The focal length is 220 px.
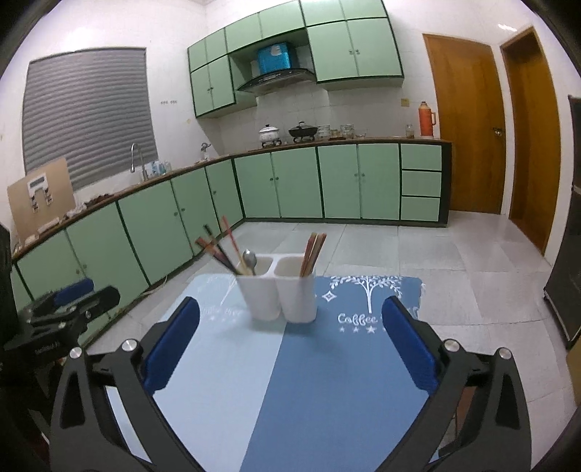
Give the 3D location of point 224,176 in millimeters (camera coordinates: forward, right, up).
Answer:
(2182, -684, 637)

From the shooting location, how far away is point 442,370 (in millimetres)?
59

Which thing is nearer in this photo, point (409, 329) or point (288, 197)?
point (409, 329)

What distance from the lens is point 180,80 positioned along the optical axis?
1939 millimetres

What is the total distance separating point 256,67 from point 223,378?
9.765ft

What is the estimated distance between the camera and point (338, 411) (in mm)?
246

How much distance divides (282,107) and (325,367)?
2.635 metres

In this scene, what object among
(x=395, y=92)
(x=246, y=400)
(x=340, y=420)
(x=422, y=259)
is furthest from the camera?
(x=395, y=92)

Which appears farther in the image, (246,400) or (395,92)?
(395,92)

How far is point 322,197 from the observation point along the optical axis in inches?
81.59

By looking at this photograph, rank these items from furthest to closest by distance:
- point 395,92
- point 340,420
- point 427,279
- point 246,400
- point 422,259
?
point 395,92
point 422,259
point 427,279
point 246,400
point 340,420

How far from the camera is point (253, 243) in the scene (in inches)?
78.87

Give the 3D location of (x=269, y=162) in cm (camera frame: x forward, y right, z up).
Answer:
(211.5, -21.1, 74.4)

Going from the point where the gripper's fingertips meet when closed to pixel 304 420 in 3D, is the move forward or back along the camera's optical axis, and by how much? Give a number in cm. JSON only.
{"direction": "forward", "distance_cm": 11.0}

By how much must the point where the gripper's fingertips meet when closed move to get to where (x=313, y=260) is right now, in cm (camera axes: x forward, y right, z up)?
(21.0, 3.3, 0.2)

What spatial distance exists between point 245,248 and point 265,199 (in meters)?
0.649

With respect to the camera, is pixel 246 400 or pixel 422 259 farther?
pixel 422 259

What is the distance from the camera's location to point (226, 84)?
1955 millimetres

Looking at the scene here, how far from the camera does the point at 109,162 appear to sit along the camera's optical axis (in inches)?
56.02

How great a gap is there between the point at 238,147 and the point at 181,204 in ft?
4.703

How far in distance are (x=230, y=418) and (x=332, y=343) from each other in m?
0.223

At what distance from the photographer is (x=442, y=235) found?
1598 millimetres

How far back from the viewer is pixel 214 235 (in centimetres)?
208.1

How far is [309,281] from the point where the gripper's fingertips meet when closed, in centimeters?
25.3

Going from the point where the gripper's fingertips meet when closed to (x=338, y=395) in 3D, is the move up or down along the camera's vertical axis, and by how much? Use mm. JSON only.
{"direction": "down", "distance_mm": 204}

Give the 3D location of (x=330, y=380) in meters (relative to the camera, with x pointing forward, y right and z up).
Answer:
(0.300, 0.063, -0.228)

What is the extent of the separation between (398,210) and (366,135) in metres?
0.904
